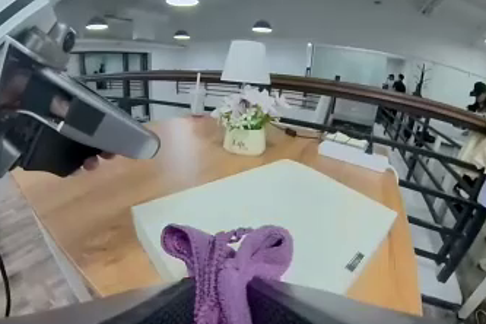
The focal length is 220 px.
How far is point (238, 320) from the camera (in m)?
0.090
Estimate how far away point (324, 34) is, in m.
4.805
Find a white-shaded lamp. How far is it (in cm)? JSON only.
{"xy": [245, 64], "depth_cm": 87.3}
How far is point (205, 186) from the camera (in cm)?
35.7
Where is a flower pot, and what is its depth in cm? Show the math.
Location: (243, 142)
Opposite edges: (224, 142), (264, 142)
Size in the image = 264 - 224 = 40 px
Physical size ≈ 12.2 cm
Distance from the camera = focal length · physical size / size in the image = 220 · 12.2 / 40 = 67.1 cm
